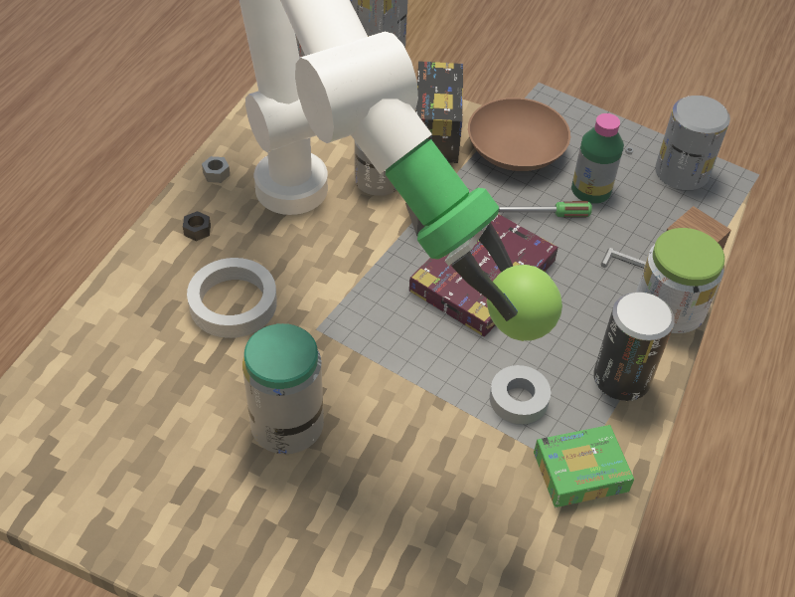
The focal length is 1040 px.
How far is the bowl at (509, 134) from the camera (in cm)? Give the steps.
True size: about 13.8 cm
Endpoints: (469, 134), (569, 134)
Apparent size = 569 - 469 = 100 px
Distance from the camera = focal length * true size / apparent size = 1040 * 13.8 / 100 = 143.5 cm
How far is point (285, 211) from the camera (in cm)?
134.4
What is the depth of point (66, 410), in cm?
115.0
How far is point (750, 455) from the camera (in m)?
2.214
